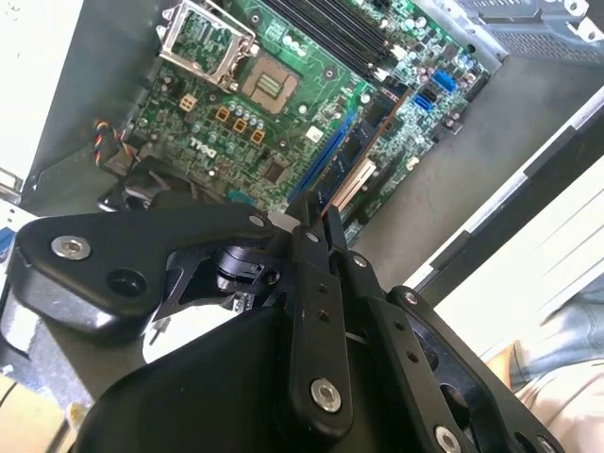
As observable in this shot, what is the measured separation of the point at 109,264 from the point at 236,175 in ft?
1.004

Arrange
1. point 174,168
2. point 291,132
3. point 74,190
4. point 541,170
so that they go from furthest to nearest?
1. point 291,132
2. point 174,168
3. point 74,190
4. point 541,170

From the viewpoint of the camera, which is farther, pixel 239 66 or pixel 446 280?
pixel 239 66

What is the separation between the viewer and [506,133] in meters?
0.275

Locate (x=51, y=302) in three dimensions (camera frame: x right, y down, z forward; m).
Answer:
(-0.044, 0.013, 0.065)

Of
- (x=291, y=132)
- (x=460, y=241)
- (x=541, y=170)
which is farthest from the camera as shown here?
(x=291, y=132)

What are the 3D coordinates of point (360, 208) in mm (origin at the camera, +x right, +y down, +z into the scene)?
(60, -18, 384)

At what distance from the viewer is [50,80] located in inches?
7.61

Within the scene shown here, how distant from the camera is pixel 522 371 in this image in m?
0.779

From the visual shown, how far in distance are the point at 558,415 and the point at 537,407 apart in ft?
0.145

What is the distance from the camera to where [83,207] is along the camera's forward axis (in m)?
0.252

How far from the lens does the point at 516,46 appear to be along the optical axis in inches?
11.43

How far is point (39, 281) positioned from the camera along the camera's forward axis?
64mm

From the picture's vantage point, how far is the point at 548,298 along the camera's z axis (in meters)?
0.482

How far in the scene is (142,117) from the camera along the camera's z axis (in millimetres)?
343

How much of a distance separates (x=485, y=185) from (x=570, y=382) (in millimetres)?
703

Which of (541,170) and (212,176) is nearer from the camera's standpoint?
(541,170)

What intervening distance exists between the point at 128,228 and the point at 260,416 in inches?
1.91

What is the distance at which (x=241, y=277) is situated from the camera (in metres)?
0.112

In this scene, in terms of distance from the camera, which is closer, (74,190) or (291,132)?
(74,190)

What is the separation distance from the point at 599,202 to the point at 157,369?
0.497m

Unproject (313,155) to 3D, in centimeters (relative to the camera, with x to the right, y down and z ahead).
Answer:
(1.2, -6.8, 36.0)

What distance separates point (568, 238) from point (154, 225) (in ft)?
1.615
